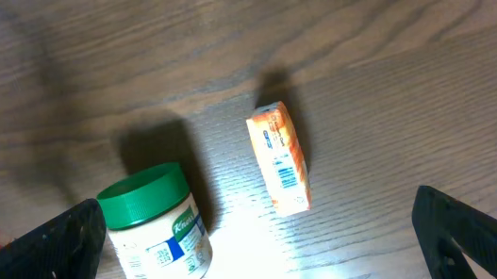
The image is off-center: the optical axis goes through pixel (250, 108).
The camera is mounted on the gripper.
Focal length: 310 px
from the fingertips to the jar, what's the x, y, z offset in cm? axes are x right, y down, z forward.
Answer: -6.3, 5.3, 11.4
